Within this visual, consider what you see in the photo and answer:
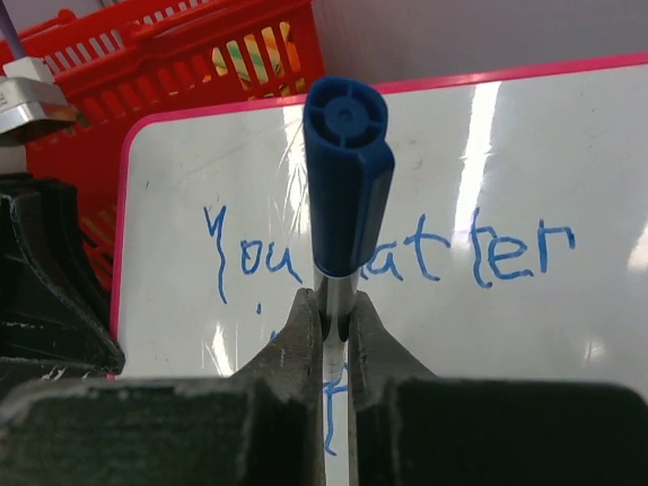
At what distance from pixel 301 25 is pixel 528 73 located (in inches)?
8.49

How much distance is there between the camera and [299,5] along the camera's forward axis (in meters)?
0.350

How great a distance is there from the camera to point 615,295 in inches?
7.30

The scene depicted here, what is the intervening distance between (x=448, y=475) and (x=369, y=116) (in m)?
0.049

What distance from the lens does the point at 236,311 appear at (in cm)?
25.6

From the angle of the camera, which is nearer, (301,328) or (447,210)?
(301,328)

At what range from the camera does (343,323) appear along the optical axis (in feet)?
0.415

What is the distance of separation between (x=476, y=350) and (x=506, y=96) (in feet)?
0.412

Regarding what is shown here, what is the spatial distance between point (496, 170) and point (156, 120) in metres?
0.216

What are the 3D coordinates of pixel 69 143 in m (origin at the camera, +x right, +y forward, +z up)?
(-0.220, 0.389, 0.086)

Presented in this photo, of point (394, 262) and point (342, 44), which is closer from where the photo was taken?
point (394, 262)

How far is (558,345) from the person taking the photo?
7.52 inches

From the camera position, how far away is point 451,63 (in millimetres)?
568

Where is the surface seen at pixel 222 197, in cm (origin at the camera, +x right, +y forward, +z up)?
(-6.1, 27.1, 2.7)

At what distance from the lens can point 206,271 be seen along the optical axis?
267 millimetres

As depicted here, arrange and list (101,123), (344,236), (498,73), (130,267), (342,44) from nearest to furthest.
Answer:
1. (344,236)
2. (498,73)
3. (130,267)
4. (101,123)
5. (342,44)

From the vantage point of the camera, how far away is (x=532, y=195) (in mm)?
205

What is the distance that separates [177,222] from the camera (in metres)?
0.280

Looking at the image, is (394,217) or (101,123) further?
(101,123)

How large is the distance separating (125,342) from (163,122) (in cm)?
14.4

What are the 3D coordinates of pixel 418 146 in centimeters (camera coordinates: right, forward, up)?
(4.9, 23.0, 5.1)

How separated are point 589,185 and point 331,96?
0.179m

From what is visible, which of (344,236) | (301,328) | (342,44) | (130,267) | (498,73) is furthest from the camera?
(342,44)
